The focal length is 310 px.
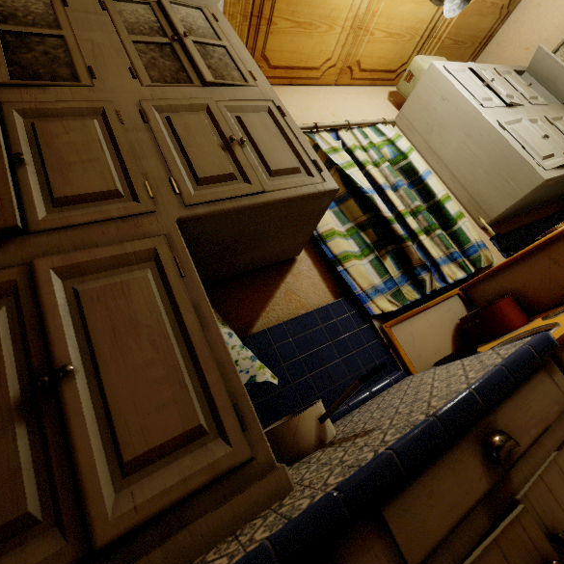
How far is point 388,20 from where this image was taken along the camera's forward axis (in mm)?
2179

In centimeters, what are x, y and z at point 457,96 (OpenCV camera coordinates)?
(118, -124, 201)

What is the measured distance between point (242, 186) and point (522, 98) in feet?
8.25

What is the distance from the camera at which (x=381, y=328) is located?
1461 millimetres

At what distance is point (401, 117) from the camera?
241cm

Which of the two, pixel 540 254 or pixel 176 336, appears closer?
pixel 176 336

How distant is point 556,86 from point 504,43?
708 millimetres

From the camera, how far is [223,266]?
1276 mm

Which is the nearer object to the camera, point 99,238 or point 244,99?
point 99,238

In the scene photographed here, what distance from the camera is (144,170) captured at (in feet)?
3.07

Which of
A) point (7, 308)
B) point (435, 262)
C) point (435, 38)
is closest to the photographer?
point (7, 308)

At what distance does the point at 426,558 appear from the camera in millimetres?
528

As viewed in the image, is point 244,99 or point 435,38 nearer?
point 244,99

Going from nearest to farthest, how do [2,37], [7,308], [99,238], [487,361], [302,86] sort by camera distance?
1. [7,308]
2. [99,238]
3. [487,361]
4. [2,37]
5. [302,86]

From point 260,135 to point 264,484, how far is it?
3.62 feet

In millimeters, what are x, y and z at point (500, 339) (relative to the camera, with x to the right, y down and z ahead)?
(935, 246, 1303)

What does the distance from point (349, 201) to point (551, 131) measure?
1611 mm

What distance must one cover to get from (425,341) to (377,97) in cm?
218

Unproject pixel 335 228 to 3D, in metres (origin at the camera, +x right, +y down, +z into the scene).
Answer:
(0.29, -0.29, 1.66)

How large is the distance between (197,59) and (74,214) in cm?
87

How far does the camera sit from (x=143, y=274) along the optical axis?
2.54 feet

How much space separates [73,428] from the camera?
0.59 m

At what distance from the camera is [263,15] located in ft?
5.90
